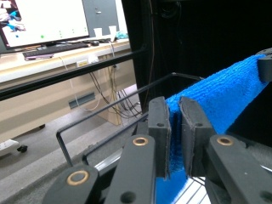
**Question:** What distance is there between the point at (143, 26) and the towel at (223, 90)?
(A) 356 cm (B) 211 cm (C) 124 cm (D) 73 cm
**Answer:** (C)

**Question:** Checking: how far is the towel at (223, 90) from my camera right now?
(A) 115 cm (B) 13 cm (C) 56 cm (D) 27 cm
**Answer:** (B)

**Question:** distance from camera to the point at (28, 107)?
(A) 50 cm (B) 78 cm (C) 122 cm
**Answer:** (C)

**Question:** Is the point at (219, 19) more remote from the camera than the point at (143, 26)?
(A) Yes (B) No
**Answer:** (B)

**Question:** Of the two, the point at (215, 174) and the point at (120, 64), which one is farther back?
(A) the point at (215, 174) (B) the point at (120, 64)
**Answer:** (B)

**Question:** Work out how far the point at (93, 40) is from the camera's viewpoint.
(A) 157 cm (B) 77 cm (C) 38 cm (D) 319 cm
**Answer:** (A)

